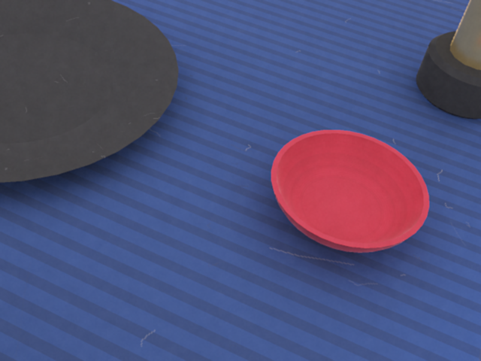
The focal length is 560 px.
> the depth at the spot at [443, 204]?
34 cm
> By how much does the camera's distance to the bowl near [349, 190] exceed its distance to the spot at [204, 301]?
6 cm
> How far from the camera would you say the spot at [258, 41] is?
45 cm
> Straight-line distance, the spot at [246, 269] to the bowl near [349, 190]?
9 cm
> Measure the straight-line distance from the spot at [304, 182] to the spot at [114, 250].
12 cm
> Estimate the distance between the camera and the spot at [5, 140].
34 cm
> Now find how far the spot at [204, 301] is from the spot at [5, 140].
16 cm
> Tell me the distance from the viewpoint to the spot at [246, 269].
30 cm
